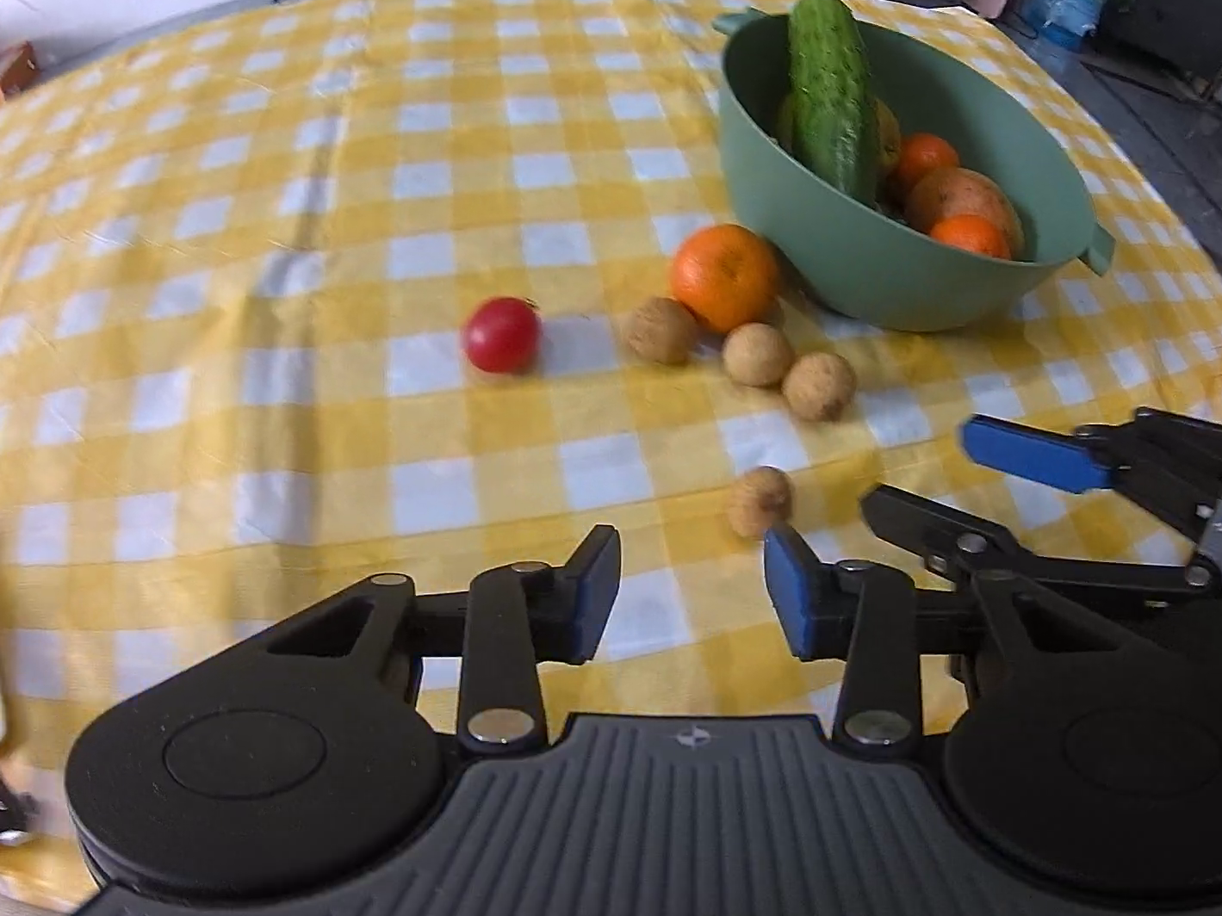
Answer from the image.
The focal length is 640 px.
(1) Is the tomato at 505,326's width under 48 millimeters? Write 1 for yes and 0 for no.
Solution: 1
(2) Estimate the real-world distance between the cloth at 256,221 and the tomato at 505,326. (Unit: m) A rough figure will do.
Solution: 0.16 meters.
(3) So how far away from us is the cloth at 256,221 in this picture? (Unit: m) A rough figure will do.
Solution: 0.26 meters.
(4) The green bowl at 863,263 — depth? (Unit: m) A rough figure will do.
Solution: 0.24 meters.
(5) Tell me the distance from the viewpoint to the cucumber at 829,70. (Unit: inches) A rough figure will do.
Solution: 10 inches.
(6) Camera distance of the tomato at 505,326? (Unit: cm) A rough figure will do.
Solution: 23 centimeters.
